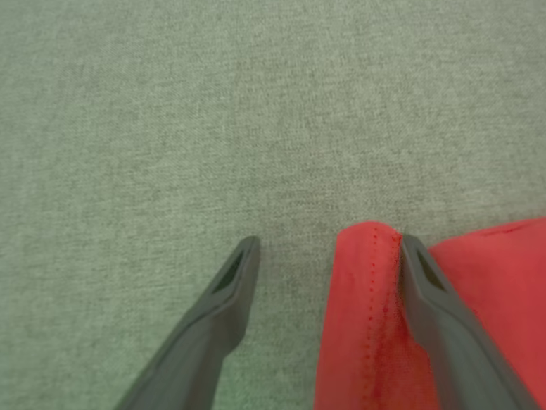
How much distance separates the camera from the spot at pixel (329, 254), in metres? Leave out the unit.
0.101
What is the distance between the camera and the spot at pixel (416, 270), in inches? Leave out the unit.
3.2
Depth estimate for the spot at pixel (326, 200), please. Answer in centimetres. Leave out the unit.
10.8
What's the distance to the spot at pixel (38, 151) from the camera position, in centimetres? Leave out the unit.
13.9
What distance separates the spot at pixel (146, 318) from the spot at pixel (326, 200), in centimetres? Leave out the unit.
6.4
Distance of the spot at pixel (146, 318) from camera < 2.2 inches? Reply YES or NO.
NO
